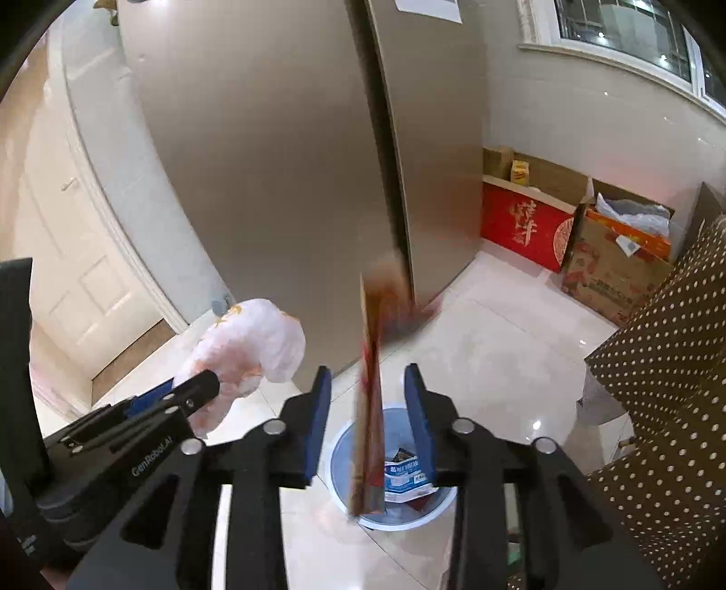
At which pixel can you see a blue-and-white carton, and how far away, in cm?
(405,477), 53.5 cm

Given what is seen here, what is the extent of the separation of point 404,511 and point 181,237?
1.24 metres

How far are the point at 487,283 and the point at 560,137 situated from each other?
72.3cm

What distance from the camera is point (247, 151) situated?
37.7cm

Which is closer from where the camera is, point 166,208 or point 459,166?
point 459,166

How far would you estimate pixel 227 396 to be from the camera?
0.15m

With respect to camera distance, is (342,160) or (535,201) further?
(535,201)

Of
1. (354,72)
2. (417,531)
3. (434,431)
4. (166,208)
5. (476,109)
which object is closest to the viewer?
(434,431)

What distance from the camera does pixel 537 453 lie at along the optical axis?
6.2 centimetres

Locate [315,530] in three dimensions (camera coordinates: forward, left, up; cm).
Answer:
(52.6, 12.9, -57.1)

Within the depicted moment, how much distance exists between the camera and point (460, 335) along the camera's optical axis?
88.8cm

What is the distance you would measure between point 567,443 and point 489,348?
40.3 centimetres

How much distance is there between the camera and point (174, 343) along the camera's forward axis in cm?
110.5

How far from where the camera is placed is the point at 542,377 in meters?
0.72

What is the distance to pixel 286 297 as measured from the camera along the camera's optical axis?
58.5 cm

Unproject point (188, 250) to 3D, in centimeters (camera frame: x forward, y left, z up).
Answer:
(101.9, 76.9, 23.2)

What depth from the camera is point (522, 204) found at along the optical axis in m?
0.93

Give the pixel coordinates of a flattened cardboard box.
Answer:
(373, 400)

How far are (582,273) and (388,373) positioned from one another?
801mm
